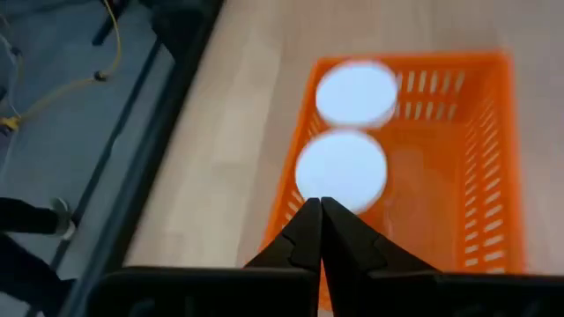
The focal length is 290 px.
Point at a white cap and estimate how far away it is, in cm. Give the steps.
Location: (341, 166)
Edges: (300, 155), (385, 180)
Apparent span = sqrt((385 - 300)^2 + (180 - 155)^2) = 89 px
Physical span ≈ 4.4 cm
Depth = focal length * physical span / apparent span = 290 * 4.4 / 89 = 14.3 cm
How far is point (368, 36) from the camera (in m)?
0.27
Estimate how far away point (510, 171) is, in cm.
13.2
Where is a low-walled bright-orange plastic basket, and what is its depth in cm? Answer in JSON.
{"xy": [445, 211], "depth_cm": 17.8}
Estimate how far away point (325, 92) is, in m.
0.17
